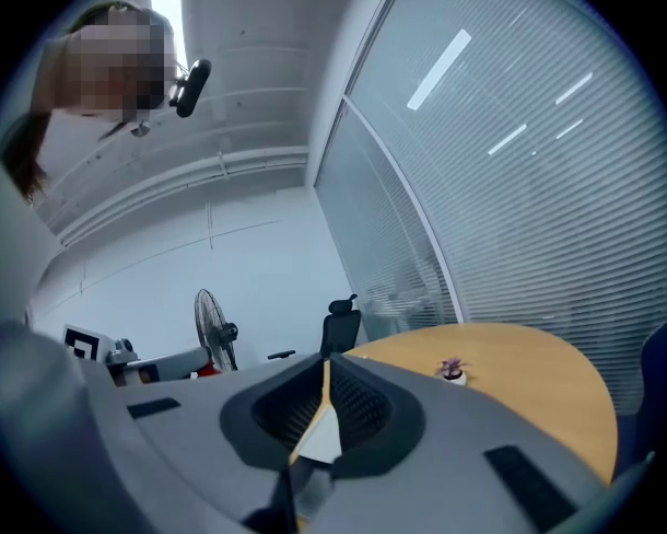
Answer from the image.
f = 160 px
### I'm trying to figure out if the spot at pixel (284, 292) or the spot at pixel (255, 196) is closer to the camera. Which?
spot at pixel (284, 292)

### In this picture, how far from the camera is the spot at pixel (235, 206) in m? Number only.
1.87

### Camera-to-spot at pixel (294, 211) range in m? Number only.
2.01

